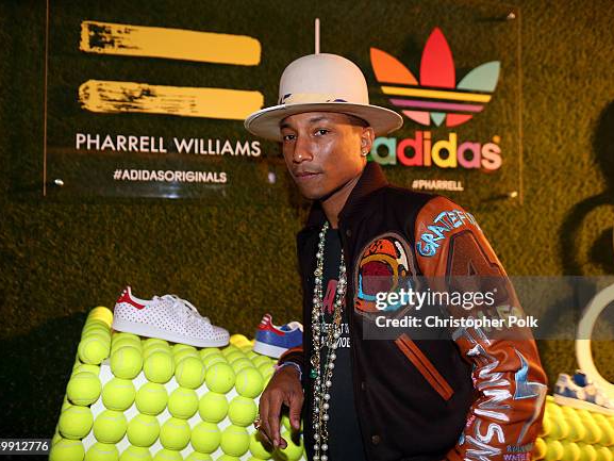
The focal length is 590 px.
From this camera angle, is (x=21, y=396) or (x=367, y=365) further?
(x=21, y=396)

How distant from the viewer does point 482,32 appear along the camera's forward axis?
11.6 feet

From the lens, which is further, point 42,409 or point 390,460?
point 42,409

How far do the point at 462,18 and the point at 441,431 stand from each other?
2796 mm

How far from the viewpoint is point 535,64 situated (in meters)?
3.69

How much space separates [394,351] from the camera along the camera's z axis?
57.3 inches

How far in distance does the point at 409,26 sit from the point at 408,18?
0.14ft

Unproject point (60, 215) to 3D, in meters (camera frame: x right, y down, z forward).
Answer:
(-1.24, -0.08, 2.96)

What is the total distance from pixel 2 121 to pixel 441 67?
2396 millimetres

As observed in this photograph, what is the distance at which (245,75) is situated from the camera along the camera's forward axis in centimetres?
320

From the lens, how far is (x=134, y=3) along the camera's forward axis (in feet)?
9.96

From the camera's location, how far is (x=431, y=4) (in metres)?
3.47

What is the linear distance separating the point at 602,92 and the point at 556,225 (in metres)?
0.93

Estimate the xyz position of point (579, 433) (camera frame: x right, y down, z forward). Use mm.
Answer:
(1125, 840, 2433)

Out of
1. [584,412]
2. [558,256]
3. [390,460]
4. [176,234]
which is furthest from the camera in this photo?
[558,256]

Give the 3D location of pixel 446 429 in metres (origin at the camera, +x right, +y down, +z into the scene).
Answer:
(0.34, 0.48, 1.42)

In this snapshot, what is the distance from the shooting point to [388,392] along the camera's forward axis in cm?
145

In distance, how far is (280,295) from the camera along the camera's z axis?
10.7ft

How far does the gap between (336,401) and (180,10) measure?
233 centimetres

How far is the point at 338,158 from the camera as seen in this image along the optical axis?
1.68 metres

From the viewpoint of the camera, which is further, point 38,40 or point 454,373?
point 38,40

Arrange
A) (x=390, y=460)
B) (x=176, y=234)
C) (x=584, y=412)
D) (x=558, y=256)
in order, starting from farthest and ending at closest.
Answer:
(x=558, y=256) → (x=176, y=234) → (x=584, y=412) → (x=390, y=460)

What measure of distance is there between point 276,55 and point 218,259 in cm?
116
